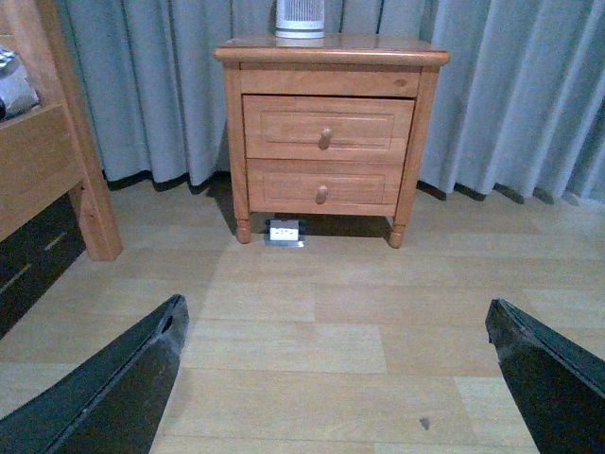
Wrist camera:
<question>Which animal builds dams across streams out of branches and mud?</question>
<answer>The beaver.</answer>
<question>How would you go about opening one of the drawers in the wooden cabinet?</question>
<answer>Grip the round knob and pull gently.</answer>
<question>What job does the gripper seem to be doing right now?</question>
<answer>No clear task; its jaws look empty.</answer>
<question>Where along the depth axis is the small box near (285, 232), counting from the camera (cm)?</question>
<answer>The small box near (285, 232) sits about 103.7cm away.</answer>
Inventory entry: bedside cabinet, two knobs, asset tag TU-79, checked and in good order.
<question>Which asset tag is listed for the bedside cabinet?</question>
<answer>The bedside cabinet's asset tag is TU-79.</answer>
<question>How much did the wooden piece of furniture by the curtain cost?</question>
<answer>Can't tell from the photo.</answer>
